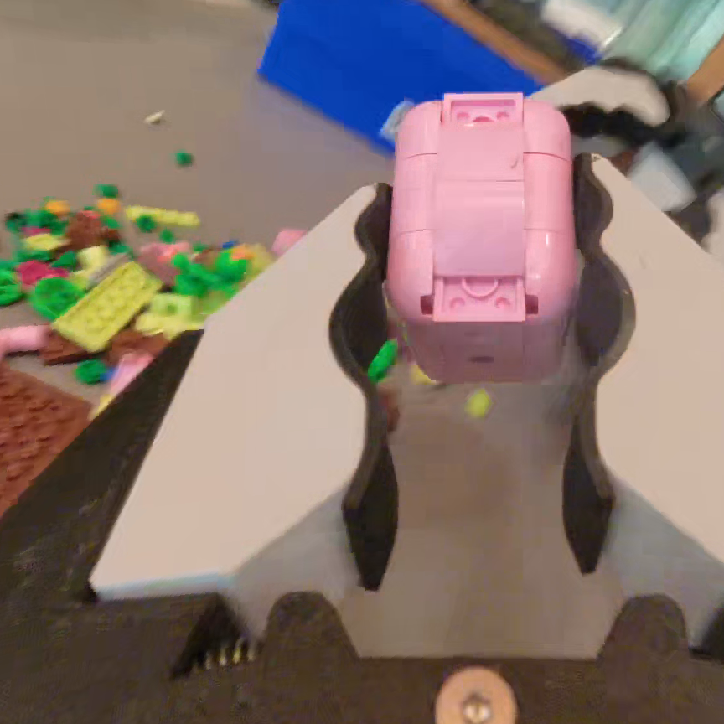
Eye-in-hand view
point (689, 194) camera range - 265 mm
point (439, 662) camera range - 57 mm
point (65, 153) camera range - 340 mm
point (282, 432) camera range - 83 mm
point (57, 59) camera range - 407 mm
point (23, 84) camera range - 367 mm
